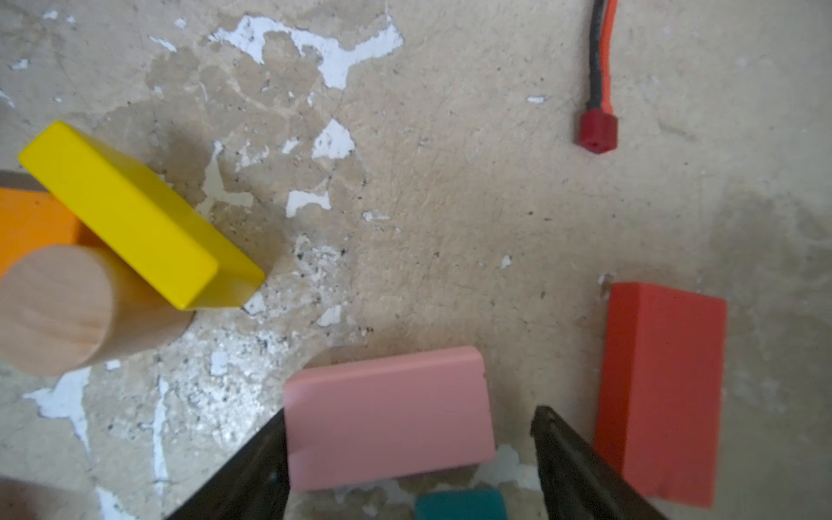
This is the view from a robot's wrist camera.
[request] How far up or down in the gripper frame must the TCP shift to be aligned with the pink block at (387,418) (inches)?
[reply] 0.4 in up.
[request] How far do the fingertips need to slide left or right to match up with the pink block at (387,418) (inches)?
[reply] 0.3 in to the left.
